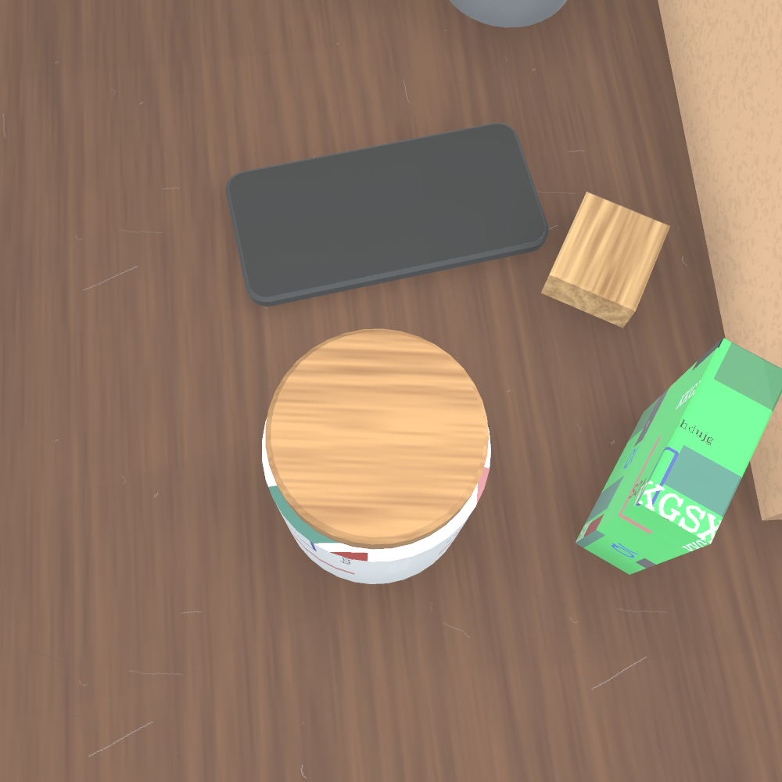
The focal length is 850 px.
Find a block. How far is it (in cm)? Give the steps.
Location: (606, 260)
Opposite edges: (584, 311), (627, 208)
Size in pixels = √((627 - 584)² + (311 - 208)²) = 112 px
Real size ≈ 5.2 cm
Distance = focal length × real size / size in pixels = 850 × 5.2 / 112 = 39.5 cm
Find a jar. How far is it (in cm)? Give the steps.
Location: (376, 453)
Opposite edges: (277, 507), (480, 398)
Size in pixels = √((480 - 277)² + (507 - 398)²) = 230 px
Real size ≈ 7.9 cm
Distance = focal length × real size / size in pixels = 850 × 7.9 / 230 = 29.2 cm
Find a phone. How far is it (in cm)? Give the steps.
Location: (384, 213)
Opposite edges: (236, 243), (533, 181)
Size in pixels = √((533 - 236)² + (243 - 181)²) = 303 px
Real size ≈ 14.9 cm
Distance = focal length × real size / size in pixels = 850 × 14.9 / 303 = 41.8 cm
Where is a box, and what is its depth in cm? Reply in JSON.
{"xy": [684, 460], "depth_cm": 28.9}
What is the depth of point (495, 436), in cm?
38.8
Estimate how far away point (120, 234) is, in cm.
41.5
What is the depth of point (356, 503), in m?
0.273
